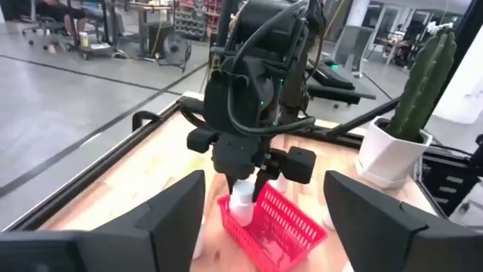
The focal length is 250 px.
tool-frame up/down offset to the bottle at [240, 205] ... 16.3 centimeters down.
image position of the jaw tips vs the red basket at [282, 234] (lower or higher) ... Higher.
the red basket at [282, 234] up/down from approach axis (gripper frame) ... 21.2 centimeters down.
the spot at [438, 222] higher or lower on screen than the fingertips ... Lower.
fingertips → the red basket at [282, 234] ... 29.9 centimeters.
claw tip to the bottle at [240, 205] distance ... 26.8 centimeters.
